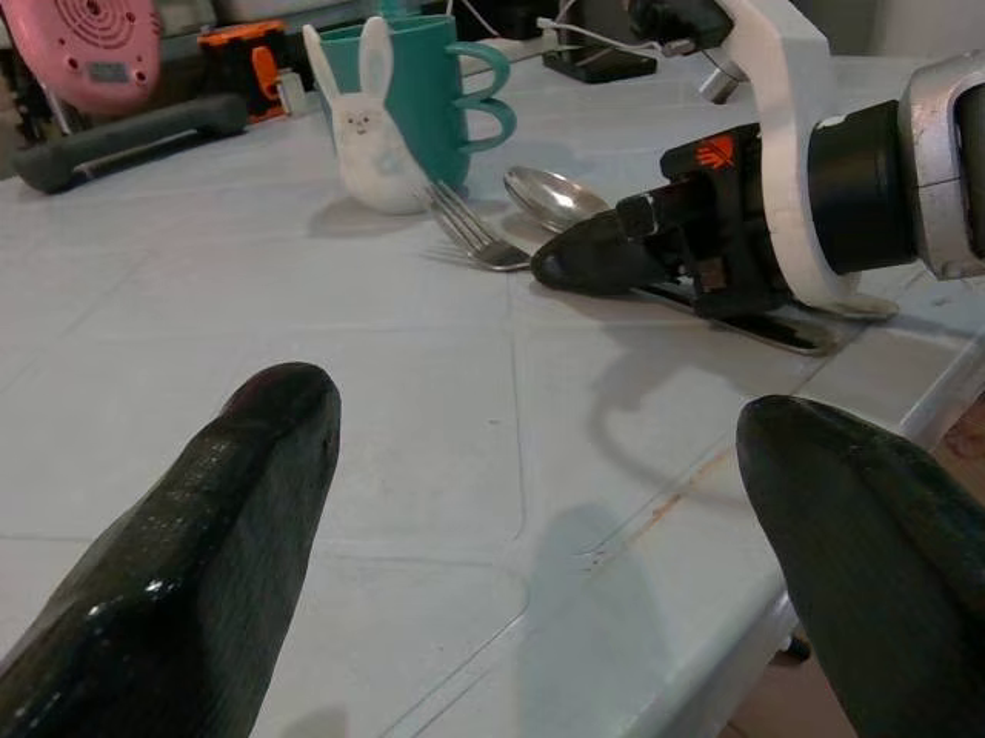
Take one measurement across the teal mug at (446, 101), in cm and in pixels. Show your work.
Actual size ≈ 6.2 cm
Endpoints: (385, 101), (502, 101)
Size in the image = 502 - 385 = 117 px
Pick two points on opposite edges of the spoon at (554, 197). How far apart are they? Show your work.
Actual size ≈ 2.6 cm
Endpoints: (542, 223), (564, 179)
Size in the image = sqrt((564 - 542)^2 + (223 - 179)^2) = 49 px
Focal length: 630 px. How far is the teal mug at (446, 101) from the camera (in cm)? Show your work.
Depth = focal length * actual size / size in the image = 630 * 6.2 / 117 = 33.4 cm
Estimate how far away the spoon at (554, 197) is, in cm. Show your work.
Depth = focal length * actual size / size in the image = 630 * 2.6 / 49 = 33.4 cm
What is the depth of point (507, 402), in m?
0.213
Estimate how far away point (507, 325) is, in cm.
25.3
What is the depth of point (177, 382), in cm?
25.2
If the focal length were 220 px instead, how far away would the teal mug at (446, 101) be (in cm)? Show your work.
Depth = focal length * actual size / size in the image = 220 * 6.2 / 117 = 11.7 cm
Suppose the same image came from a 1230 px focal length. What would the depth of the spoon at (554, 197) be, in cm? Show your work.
Depth = focal length * actual size / size in the image = 1230 * 2.6 / 49 = 65.3 cm
